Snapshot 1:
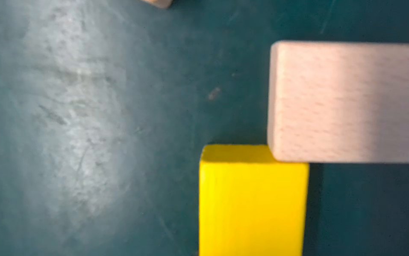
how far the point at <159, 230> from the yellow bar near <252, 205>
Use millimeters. They're about 39 mm apart.
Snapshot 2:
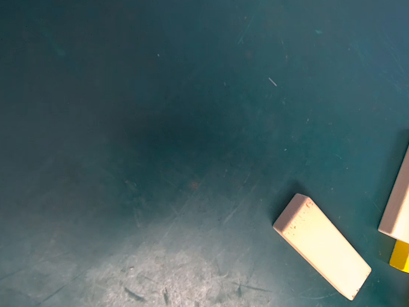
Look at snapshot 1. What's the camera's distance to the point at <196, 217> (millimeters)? It's about 95 mm away.
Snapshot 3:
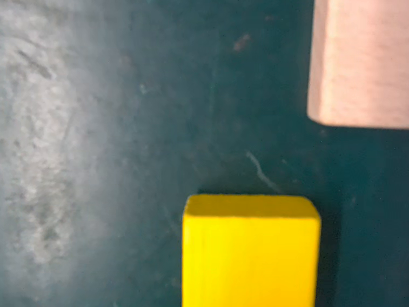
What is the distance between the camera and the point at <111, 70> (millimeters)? Roughly 89 mm from the viewpoint.
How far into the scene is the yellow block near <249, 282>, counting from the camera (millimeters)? Depth: 74 mm.
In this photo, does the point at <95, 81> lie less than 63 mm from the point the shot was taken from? No
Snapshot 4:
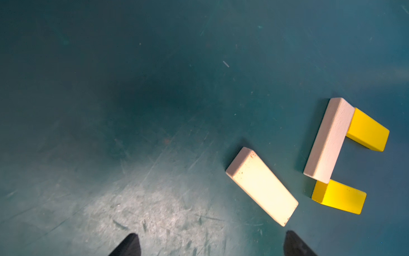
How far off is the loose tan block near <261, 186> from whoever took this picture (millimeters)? About 173 mm from the camera.
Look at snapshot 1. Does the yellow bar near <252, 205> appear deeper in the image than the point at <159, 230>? No
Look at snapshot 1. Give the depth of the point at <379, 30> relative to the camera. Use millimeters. 79 mm, roughly.
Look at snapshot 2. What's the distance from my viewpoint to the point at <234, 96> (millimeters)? 146 mm or so.
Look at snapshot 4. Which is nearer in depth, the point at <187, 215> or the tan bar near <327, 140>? The nearer one is the point at <187, 215>.
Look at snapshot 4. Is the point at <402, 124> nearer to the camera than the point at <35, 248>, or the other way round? The nearer one is the point at <35, 248>.
